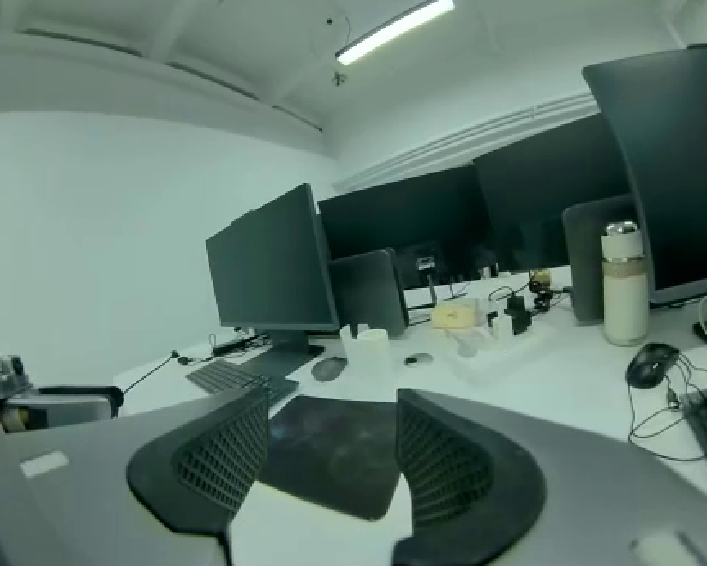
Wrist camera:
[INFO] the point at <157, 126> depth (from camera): 1.56 m
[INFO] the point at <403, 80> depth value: 2.89 m
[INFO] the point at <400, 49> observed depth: 2.43 m
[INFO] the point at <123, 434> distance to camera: 0.05 m
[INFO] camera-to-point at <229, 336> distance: 1.09 m
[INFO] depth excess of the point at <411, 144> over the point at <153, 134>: 1.61 m
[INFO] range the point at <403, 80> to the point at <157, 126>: 3.18 m
